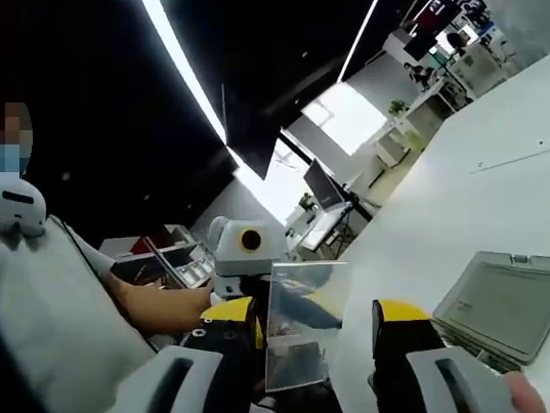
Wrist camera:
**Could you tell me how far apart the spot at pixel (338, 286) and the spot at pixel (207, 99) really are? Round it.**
230 centimetres

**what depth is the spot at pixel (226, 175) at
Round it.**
446 centimetres

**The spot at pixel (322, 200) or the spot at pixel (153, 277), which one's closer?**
the spot at pixel (322, 200)

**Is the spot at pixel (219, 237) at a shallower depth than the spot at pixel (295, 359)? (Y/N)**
N

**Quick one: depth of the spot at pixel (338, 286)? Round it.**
12 centimetres

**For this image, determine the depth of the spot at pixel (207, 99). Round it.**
197 centimetres

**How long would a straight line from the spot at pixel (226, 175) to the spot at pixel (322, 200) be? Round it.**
362 centimetres

